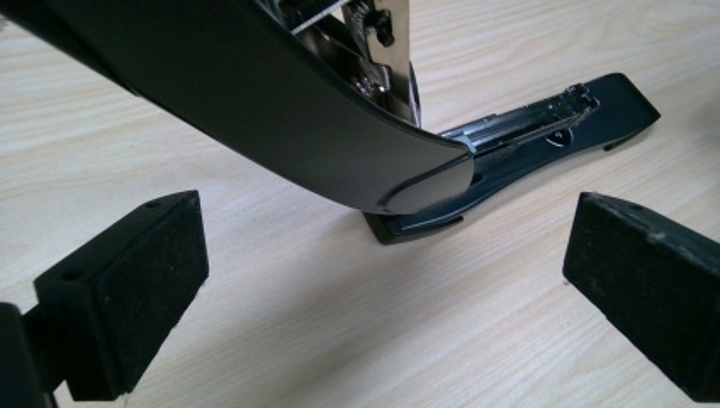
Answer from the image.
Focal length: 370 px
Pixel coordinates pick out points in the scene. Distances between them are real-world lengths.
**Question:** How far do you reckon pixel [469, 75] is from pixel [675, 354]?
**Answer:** Estimated: 23.2 cm.

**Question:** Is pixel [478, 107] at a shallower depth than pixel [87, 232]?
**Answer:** Nope.

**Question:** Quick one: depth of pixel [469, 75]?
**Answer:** Depth: 26.5 cm.

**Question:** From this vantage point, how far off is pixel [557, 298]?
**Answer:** Looks like 20.5 cm.

